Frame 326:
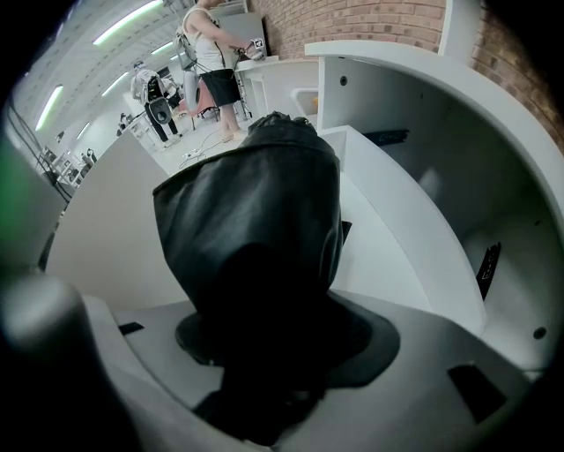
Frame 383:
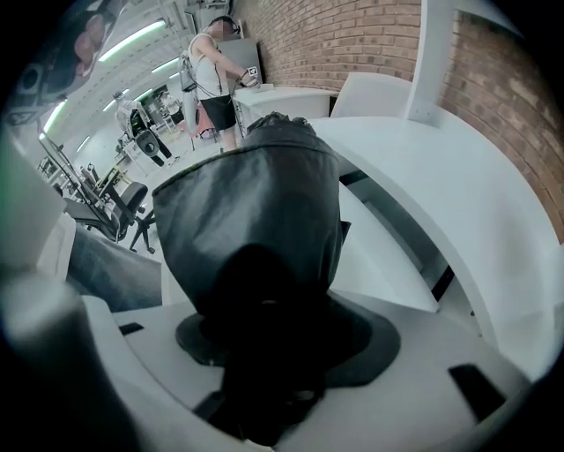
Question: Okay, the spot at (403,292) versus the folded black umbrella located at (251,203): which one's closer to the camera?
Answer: folded black umbrella located at (251,203)

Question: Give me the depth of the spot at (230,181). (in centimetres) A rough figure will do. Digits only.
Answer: 8

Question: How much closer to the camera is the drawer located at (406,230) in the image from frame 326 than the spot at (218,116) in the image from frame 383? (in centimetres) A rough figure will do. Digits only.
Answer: 83

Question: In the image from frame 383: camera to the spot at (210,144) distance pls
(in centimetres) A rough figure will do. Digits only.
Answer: 209

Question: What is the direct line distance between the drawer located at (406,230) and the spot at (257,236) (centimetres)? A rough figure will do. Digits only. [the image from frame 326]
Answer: 19

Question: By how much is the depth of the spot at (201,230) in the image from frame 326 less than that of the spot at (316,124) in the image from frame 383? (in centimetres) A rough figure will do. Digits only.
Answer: 13

